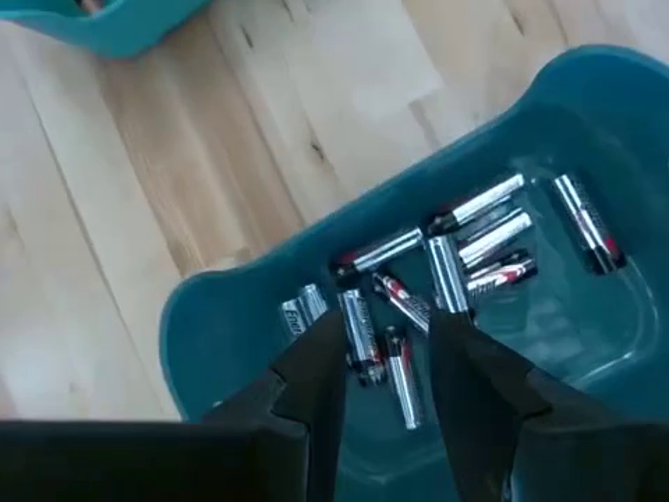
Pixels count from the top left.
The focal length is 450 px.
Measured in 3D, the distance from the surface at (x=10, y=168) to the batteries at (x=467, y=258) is 0.28m.
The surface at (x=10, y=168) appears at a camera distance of 0.28m.
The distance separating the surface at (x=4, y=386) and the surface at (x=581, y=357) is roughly 0.33m.
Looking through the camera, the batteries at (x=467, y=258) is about 0.21m away.
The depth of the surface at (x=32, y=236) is 0.28m.
